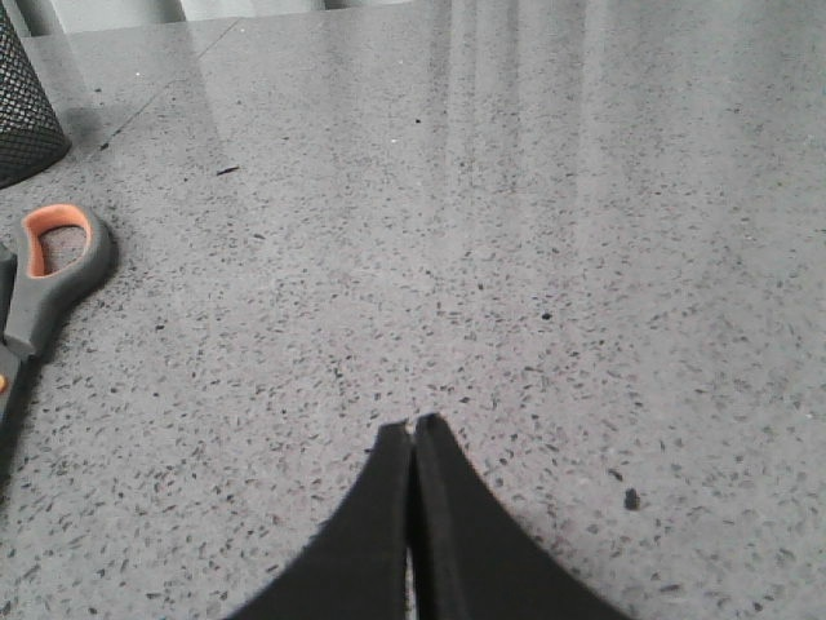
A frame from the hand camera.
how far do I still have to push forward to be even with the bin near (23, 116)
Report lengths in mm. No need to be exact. 253 mm
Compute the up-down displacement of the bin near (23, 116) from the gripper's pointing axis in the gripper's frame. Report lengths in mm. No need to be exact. Up 41 mm
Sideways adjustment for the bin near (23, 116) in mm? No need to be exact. Left 205 mm
